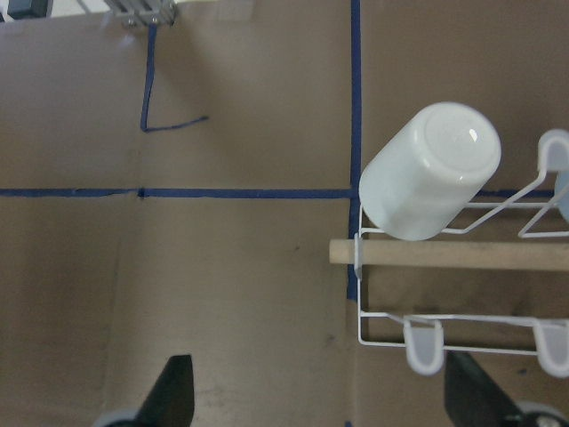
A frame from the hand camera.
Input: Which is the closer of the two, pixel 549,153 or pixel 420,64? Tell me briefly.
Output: The closer one is pixel 549,153.
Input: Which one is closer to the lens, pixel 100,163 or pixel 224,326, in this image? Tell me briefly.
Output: Pixel 224,326, by the look of it.
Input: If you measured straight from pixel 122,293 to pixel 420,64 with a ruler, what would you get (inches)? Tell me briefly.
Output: About 15 inches apart.
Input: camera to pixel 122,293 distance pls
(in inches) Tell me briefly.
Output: Estimated at 17 inches.
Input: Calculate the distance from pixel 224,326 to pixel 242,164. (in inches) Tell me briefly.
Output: 7 inches
